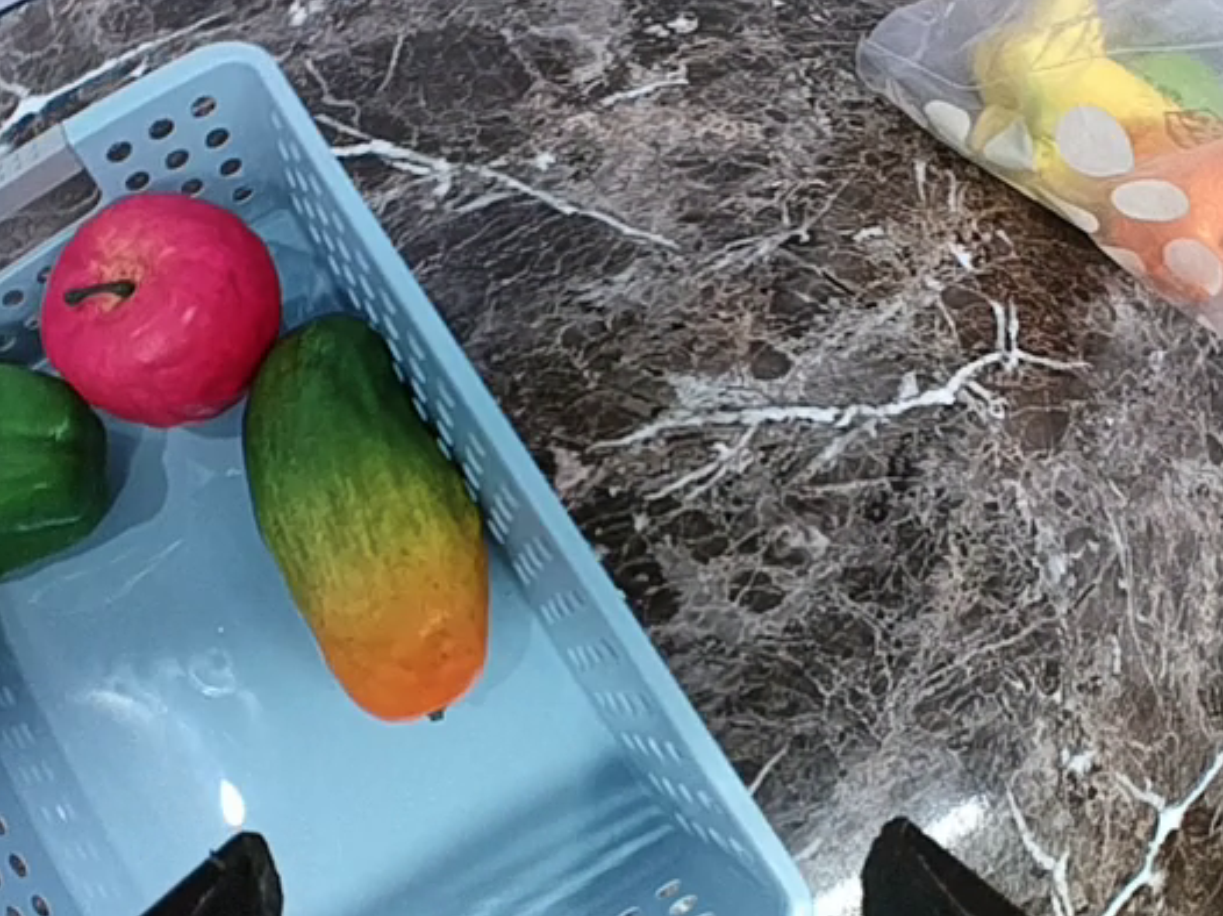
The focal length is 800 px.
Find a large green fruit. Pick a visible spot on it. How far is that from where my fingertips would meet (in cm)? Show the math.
Where the fingertips would meet: pixel (576, 876), depth ≈ 9.2 cm
Large green fruit: pixel (368, 519), depth ≈ 20.2 cm
Ahead = object depth − fingertip depth = 20.2 − 9.2 = 11.0 cm
Right of the fingertips ≈ -5.1 cm
Down from the fingertips ≈ -3.7 cm
Distance = √(ahead² + right² + down²) = √(11.0² + (-5.1)² + (-3.7)²) = 12.7 cm
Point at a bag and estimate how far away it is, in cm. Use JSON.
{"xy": [1138, 80], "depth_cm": 20.7}
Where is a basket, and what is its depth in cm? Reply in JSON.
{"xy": [56, 731], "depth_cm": 22.2}
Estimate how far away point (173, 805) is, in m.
0.22
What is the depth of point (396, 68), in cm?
30.8
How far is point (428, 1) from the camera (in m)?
0.32
